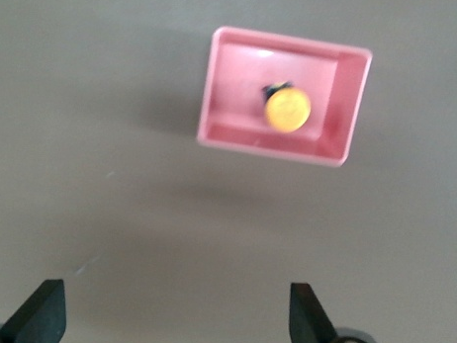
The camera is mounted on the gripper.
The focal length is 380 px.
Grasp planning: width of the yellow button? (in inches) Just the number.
1.6
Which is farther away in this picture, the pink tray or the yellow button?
pink tray
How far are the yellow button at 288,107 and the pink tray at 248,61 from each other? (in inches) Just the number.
3.7
